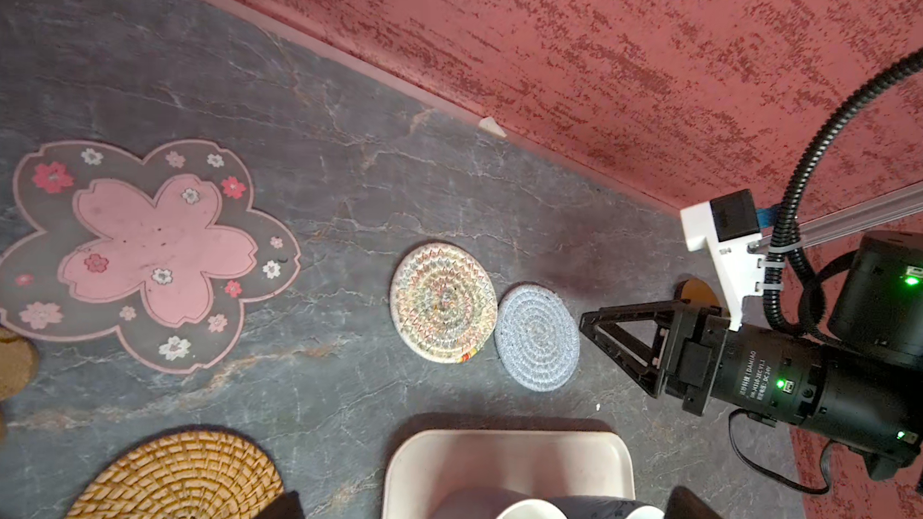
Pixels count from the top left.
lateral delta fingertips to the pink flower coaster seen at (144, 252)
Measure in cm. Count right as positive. -21.7
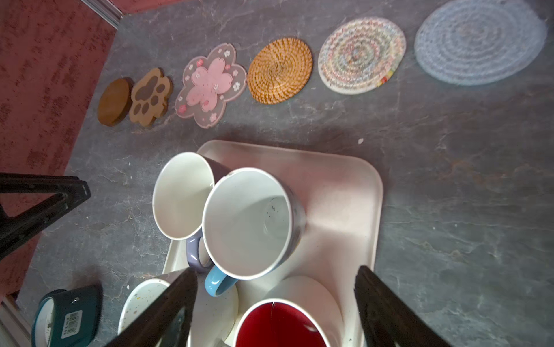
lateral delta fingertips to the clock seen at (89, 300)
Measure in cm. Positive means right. -30.5
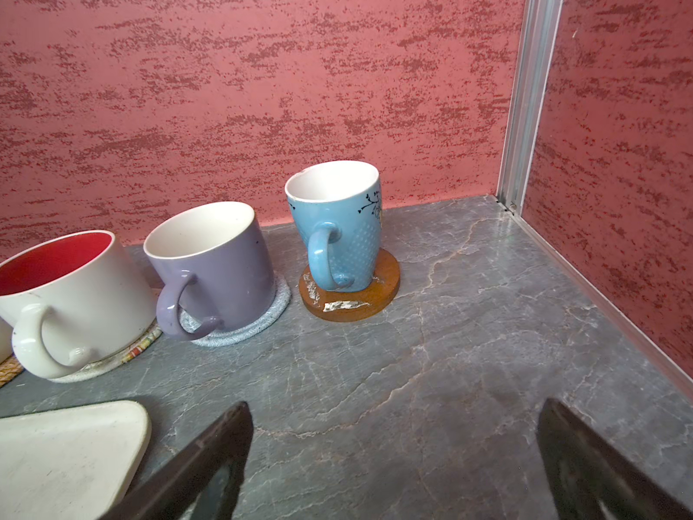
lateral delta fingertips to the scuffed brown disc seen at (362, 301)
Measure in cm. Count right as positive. -2.4
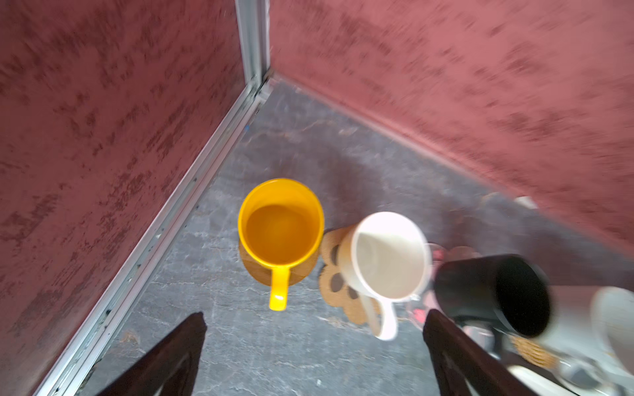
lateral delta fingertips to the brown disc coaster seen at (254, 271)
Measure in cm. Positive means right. -7.5
